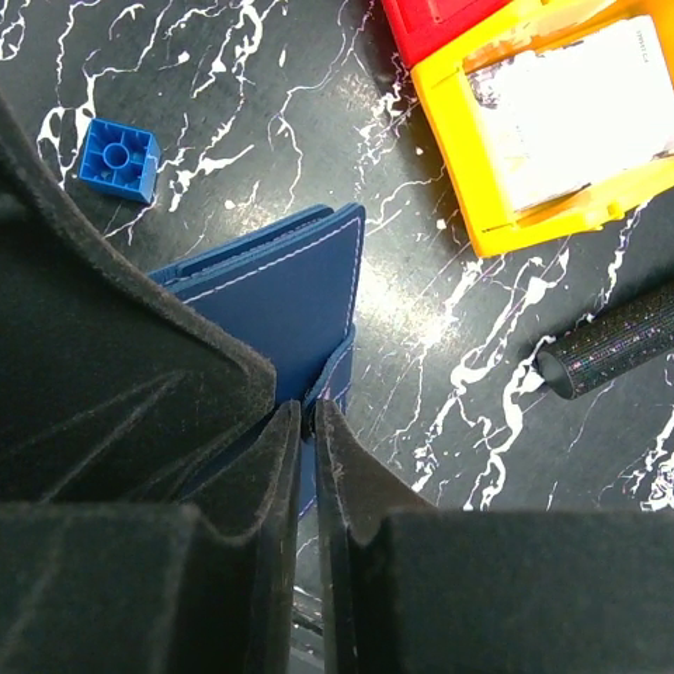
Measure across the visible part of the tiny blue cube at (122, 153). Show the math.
Real span ≈ 3.6 cm
Endpoints: (112, 193), (129, 127)
Apparent span = sqrt((129 - 112)^2 + (193 - 127)^2) = 68 px
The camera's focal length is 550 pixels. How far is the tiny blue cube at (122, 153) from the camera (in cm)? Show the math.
Depth = focal length * real span / apparent span = 550 * 3.6 / 68 = 29.1 cm
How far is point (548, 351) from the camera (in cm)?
35.8
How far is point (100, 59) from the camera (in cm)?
32.1
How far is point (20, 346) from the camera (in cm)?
7.1
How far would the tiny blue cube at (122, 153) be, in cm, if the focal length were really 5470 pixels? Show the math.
Depth = focal length * real span / apparent span = 5470 * 3.6 / 68 = 289.6 cm
